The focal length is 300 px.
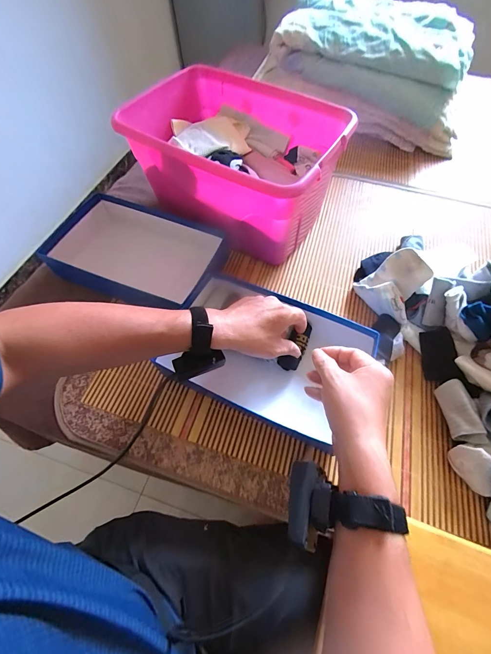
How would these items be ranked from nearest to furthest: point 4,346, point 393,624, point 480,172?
point 393,624, point 4,346, point 480,172

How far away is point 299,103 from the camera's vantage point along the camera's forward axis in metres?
0.570

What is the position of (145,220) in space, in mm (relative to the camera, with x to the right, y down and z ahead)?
(-221, -239, 661)

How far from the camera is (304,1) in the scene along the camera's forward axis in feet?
2.796

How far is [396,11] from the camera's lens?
75.0 centimetres

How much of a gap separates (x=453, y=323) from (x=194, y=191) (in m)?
0.508

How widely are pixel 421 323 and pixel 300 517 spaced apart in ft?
1.297

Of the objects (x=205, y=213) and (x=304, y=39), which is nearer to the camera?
(x=205, y=213)

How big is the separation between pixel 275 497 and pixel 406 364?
311 millimetres

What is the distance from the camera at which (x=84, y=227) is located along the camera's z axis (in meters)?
0.682

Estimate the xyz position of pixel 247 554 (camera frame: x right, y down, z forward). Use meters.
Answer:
(0.005, 0.316, 0.428)

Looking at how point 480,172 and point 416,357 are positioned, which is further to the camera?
point 480,172

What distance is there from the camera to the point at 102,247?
0.695 meters

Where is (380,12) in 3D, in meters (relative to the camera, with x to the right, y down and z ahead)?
(0.365, -0.850, 0.747)

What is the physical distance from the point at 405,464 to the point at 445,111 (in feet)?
2.803

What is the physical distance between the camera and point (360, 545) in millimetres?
241

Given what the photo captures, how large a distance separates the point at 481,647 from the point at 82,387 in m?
0.608

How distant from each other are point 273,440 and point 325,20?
98.1cm

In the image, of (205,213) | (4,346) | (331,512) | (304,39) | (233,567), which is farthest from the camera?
(304,39)

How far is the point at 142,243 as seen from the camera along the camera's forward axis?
680 millimetres

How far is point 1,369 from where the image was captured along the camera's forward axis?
30.4cm

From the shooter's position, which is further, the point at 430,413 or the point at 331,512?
the point at 430,413

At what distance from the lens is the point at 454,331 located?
47.7 centimetres
